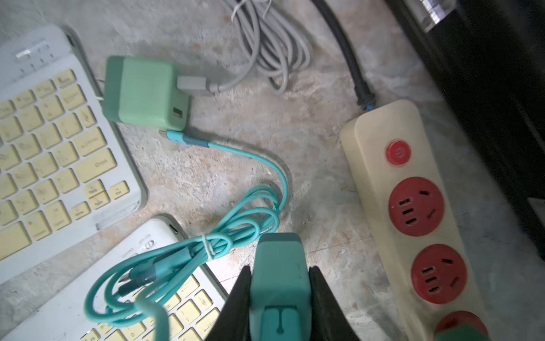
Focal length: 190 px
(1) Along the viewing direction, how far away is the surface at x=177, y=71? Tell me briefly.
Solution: Looks like 5.0in.
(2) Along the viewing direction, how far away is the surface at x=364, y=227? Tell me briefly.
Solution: Looks like 6.1in.
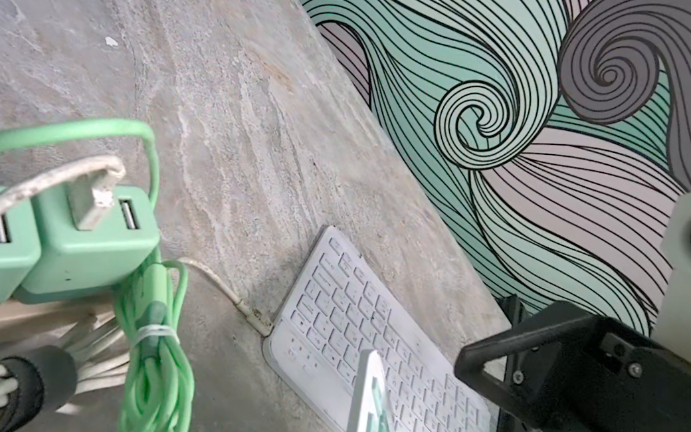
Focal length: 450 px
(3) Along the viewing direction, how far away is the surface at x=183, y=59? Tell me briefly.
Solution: Looks like 14.0in.
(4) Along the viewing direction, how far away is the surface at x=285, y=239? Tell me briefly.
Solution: Looks like 13.6in.
